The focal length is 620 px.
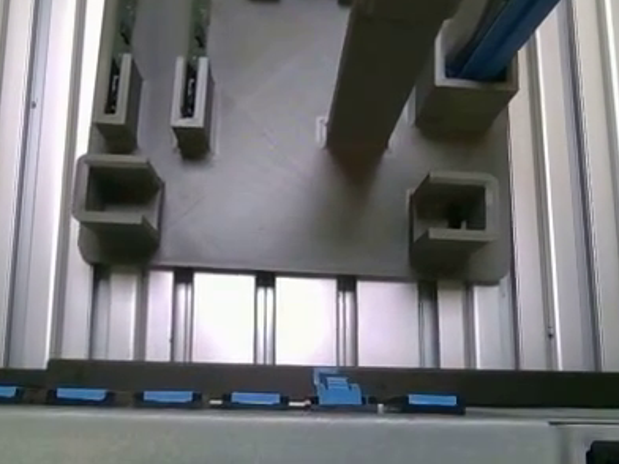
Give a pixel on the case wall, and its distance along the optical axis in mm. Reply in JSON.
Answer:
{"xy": [259, 455], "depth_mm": 116}

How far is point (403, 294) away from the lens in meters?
0.302

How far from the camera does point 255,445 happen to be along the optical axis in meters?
0.116

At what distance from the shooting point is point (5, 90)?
1.044 feet

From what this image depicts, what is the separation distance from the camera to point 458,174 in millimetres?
273

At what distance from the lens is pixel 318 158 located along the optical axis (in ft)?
1.024

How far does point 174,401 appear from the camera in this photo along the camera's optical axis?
0.132 metres

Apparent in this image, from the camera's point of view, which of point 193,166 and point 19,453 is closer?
point 19,453

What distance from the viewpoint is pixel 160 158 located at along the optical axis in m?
0.306

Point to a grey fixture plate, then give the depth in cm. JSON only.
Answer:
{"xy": [289, 201], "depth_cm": 30.5}

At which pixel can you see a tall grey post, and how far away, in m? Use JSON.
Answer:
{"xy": [392, 41], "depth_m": 0.214}

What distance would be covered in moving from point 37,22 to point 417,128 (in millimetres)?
205

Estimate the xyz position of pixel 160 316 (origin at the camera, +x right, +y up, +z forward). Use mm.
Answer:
(-71, -40, 291)

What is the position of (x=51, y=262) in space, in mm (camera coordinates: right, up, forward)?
(-125, -15, 296)

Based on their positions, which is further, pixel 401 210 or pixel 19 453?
pixel 401 210

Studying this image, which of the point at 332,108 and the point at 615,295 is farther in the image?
the point at 615,295

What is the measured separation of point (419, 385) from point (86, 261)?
0.166 meters

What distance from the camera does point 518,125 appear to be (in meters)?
0.331

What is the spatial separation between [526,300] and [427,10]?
167mm

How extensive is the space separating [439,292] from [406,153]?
7.1 centimetres
